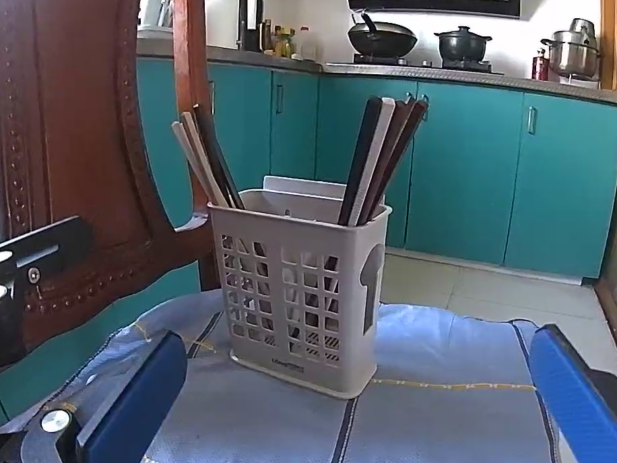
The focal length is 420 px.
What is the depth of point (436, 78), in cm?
149.2
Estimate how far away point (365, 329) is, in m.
0.333
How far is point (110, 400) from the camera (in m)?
0.067
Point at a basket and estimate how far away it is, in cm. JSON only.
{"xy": [300, 280], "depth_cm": 31.3}
